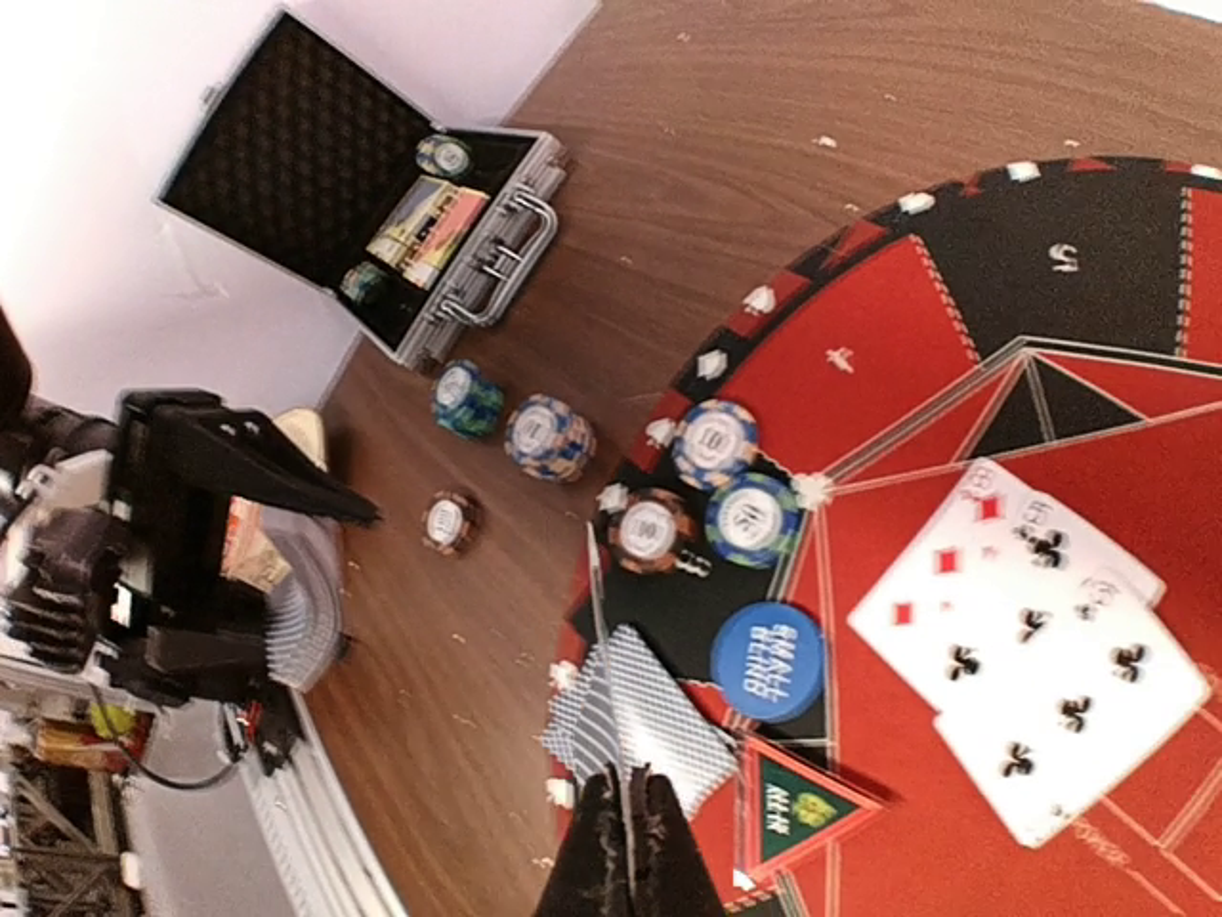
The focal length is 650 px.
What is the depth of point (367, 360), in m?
0.553
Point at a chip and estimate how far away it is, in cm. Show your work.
Location: (753, 516)
Opposite edges: (739, 564), (768, 477)
Size in pixels = √((768 − 739)² + (564 − 477)²) = 92 px
Physical size ≈ 3.9 cm
Distance = focal length × physical size ÷ size in pixels = 650 × 3.9 ÷ 92 = 27.6 cm
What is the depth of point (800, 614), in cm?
25.0
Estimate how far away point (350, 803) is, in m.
0.381
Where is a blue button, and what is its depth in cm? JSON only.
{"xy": [770, 650], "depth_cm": 25.1}
